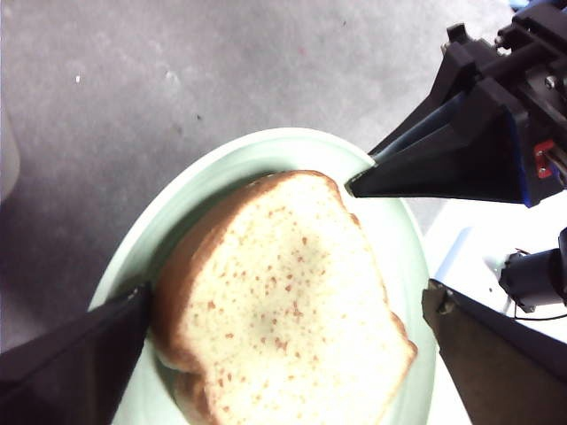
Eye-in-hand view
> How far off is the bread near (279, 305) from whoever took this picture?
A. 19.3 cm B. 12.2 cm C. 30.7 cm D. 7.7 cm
B.
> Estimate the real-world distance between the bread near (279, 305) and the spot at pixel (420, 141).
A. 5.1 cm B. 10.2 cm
B.
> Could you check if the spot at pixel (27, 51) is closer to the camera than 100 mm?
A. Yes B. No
B.
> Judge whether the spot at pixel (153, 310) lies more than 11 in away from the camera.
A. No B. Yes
A.
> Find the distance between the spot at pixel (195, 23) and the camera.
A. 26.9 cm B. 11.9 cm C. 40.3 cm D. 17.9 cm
C.
